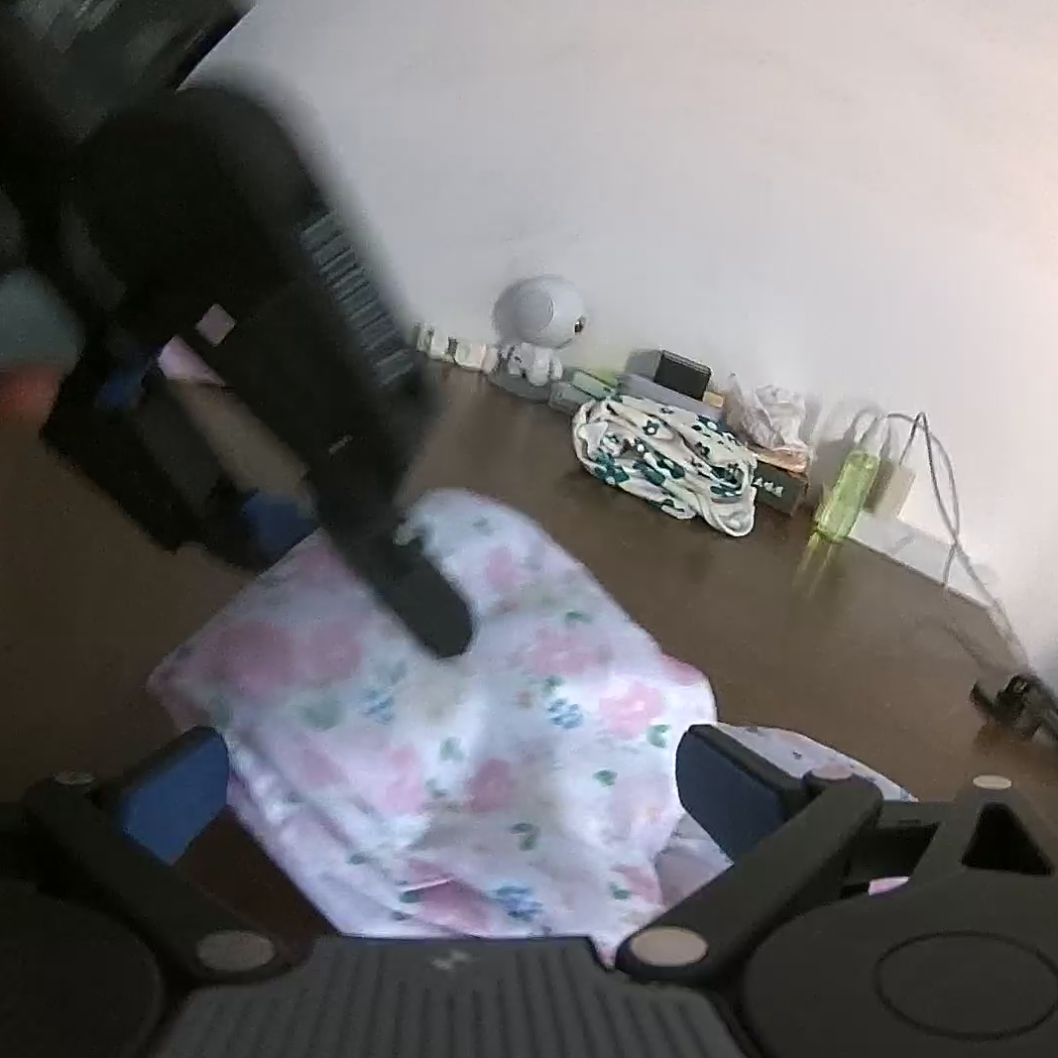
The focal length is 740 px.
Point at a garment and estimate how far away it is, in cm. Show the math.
Location: (673, 459)
Endpoints: (572, 425), (754, 490)
Size in pixels = sqrt((754 - 572)^2 + (490 - 425)^2) = 193 px
True size ≈ 14.8 cm
Distance = focal length * true size / size in pixels = 740 * 14.8 / 193 = 56.7 cm
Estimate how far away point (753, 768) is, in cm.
10.0
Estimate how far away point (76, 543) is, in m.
0.275
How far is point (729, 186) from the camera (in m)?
0.677
